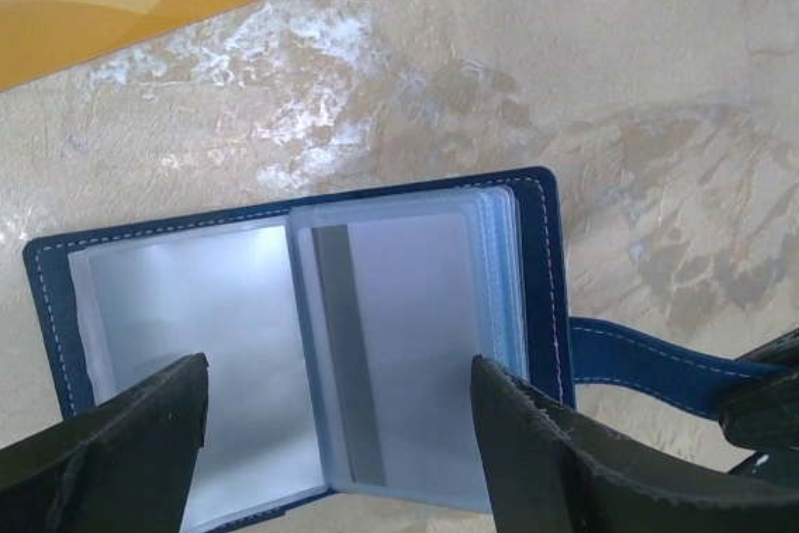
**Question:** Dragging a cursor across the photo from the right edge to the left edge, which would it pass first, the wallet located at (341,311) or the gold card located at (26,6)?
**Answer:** The wallet

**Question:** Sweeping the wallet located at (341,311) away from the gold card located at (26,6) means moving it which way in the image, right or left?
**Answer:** Right

